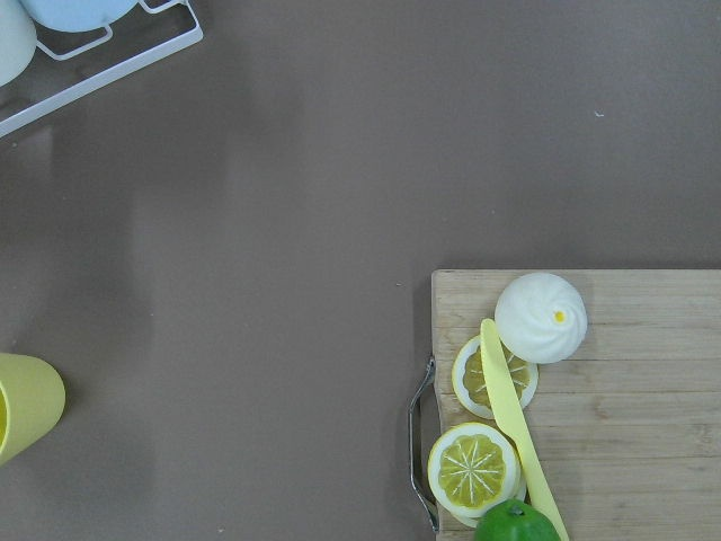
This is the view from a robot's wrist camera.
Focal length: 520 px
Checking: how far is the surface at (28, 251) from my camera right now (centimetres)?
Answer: 36.3 centimetres.
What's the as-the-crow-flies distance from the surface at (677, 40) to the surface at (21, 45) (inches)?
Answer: 17.9 inches.
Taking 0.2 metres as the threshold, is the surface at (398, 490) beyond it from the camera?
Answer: Yes.
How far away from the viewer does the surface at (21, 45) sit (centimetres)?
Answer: 28.9 centimetres.
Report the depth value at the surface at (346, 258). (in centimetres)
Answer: 37.5 centimetres.
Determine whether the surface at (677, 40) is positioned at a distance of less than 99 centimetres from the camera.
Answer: Yes.
